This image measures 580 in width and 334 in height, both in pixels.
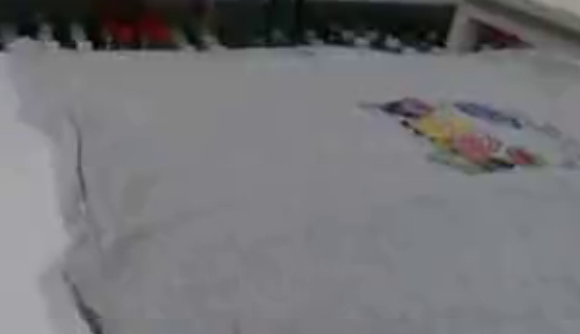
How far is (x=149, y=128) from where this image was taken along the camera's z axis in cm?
44.2

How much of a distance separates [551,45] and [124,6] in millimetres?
853

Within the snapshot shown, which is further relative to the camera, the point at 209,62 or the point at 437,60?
the point at 437,60

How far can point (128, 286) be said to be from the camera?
27.7 cm

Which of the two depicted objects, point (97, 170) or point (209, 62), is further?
point (209, 62)

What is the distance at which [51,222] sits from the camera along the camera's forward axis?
0.316 m

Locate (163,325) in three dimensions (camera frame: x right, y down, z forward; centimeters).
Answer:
(-5.3, 6.6, 25.6)

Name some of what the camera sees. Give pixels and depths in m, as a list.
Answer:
- shirt (377,234): 0.359 m

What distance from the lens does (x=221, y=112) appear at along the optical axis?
0.489 meters

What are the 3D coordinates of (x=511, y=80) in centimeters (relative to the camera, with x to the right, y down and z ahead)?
(20.9, -8.1, 67.5)

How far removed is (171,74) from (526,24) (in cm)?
89.2

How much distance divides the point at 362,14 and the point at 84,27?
0.703 m

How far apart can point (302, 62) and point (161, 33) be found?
31.67 inches

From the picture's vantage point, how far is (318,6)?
165.6 cm

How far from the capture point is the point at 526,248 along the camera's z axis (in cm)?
37.4

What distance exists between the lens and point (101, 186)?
357 millimetres

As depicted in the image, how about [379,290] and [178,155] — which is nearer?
[379,290]

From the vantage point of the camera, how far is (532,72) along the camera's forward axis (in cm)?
71.7
